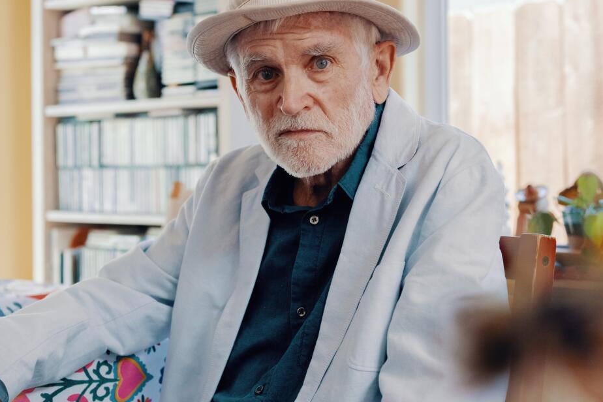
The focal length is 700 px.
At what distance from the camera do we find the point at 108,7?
2539mm

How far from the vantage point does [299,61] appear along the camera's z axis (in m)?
1.10

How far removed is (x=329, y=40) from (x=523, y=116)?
3.59 ft

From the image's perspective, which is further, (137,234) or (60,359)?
(137,234)

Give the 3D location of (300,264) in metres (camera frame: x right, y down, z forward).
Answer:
(0.00, 0.10, 1.09)

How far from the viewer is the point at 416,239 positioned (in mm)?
986

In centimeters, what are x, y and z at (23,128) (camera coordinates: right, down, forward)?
(-122, -32, 301)

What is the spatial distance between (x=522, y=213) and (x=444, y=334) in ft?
2.49

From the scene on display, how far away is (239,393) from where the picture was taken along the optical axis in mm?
1107

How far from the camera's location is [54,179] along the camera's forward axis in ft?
8.96

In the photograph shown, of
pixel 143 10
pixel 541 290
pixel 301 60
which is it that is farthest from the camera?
pixel 143 10

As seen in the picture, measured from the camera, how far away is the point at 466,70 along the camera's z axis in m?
2.13

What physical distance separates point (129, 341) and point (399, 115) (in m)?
0.58

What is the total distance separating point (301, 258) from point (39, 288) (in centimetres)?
72

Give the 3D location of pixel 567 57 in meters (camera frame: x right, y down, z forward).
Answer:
(0.72, -0.39, 1.93)

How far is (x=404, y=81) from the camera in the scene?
6.96 ft

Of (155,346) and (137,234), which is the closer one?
(155,346)

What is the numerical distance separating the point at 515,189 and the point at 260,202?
3.49ft

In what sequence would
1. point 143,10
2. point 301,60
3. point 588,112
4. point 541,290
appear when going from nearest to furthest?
point 541,290 → point 301,60 → point 588,112 → point 143,10

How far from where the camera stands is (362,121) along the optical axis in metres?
1.14

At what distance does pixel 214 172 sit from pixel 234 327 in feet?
1.08

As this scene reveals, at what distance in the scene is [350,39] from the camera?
3.66ft
